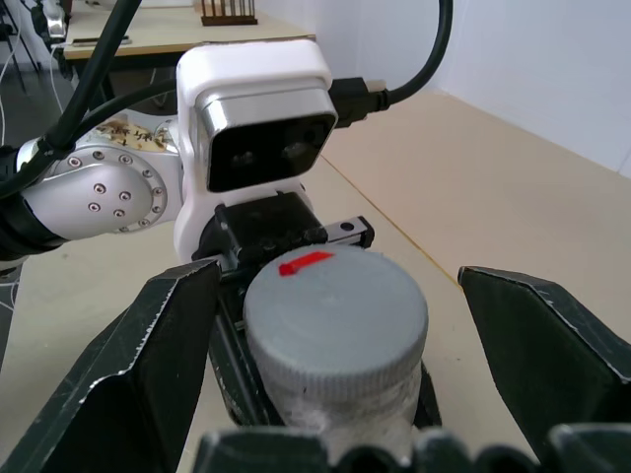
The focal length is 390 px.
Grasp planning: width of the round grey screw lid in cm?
roughly 4.6 centimetres

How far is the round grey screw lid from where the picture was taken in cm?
9.8 centimetres from the camera.

